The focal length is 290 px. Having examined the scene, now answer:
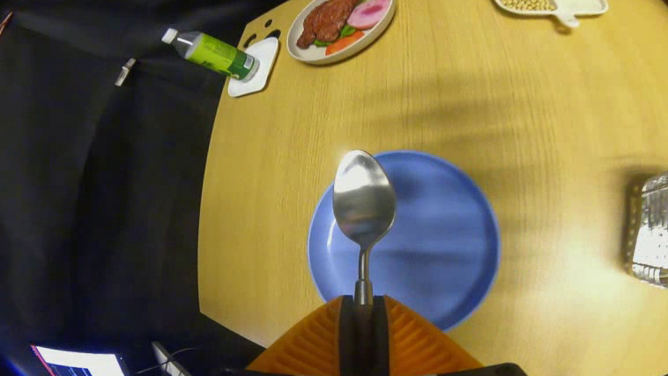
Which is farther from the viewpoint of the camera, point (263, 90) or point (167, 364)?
point (167, 364)

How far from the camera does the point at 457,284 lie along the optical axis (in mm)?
238

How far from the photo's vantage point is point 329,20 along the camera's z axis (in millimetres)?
398

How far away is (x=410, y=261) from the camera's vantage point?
0.903 ft

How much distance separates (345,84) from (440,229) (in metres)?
0.27

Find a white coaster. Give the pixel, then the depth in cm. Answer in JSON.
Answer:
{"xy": [257, 72], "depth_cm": 52.6}

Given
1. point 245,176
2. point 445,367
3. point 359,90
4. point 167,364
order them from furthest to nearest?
point 167,364 > point 245,176 > point 359,90 > point 445,367

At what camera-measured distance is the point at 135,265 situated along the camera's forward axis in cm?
76.8

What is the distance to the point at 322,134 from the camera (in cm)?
39.5

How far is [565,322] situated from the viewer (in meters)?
0.17

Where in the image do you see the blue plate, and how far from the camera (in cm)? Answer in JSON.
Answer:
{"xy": [442, 245], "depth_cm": 25.8}

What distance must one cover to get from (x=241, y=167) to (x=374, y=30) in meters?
0.35

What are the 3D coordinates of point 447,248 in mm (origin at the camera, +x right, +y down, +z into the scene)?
(107, 67, 254)

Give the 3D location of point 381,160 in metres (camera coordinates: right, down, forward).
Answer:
(0.049, -0.033, 0.300)

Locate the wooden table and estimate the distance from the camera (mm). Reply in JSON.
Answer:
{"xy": [501, 98], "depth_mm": 250}

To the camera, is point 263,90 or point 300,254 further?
point 263,90

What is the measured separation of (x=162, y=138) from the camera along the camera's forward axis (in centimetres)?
85.0

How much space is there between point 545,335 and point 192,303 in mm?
1039

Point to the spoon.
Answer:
(365, 199)

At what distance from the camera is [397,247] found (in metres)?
0.29

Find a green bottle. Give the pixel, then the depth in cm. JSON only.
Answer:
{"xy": [211, 51], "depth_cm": 45.4}

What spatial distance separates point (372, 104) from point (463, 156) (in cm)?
14.6
